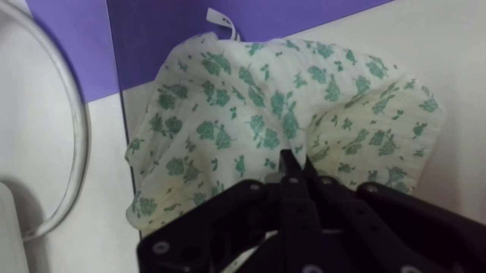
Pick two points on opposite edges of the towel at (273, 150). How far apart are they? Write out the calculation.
Physical size ≈ 21.6 cm
Opposite edges: (144, 113), (413, 190)
Apparent size = √((413 − 144)² + (190 − 113)²) = 280 px
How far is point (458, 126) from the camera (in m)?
0.223
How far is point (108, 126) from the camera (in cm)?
22.0
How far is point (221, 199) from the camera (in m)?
0.111
